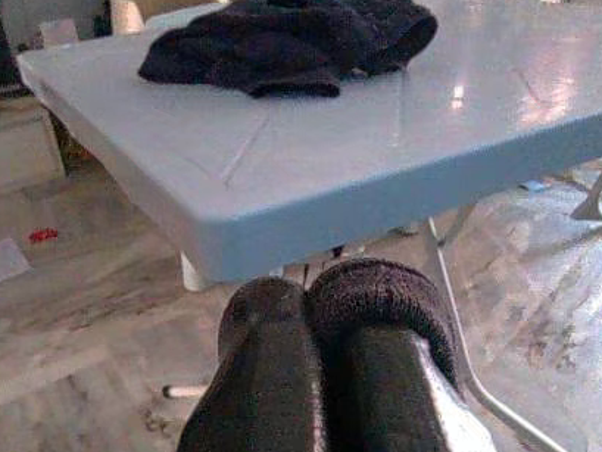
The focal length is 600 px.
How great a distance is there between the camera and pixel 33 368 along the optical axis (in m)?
1.30

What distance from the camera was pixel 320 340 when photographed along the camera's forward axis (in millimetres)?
76

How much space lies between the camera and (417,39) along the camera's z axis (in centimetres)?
59.1

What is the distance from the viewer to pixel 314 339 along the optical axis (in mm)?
75

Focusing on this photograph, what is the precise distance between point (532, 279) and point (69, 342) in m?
1.14

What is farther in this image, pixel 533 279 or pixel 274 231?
pixel 533 279

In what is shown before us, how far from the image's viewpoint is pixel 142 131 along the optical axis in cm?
46.3

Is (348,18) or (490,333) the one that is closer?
(348,18)

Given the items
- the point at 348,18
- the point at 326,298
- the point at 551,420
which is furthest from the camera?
the point at 551,420

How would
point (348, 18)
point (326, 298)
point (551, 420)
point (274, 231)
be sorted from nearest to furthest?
point (326, 298) → point (274, 231) → point (348, 18) → point (551, 420)

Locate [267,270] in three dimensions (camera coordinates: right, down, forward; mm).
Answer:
(-21, 26, 356)

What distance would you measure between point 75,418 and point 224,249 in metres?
1.00

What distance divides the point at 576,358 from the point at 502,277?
0.31 m

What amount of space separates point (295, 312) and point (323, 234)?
0.29 m

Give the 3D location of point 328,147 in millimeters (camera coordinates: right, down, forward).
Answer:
(18, -52, 409)

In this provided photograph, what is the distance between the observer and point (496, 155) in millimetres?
411

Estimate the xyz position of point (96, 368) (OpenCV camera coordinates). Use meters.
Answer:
(-0.457, 0.318, 1.295)

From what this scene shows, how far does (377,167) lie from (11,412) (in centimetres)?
111.6

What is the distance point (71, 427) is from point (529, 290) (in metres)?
1.10

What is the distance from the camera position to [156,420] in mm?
1155

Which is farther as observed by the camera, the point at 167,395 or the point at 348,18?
the point at 167,395

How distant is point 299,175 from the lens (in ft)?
1.22

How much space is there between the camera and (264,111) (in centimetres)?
48.8
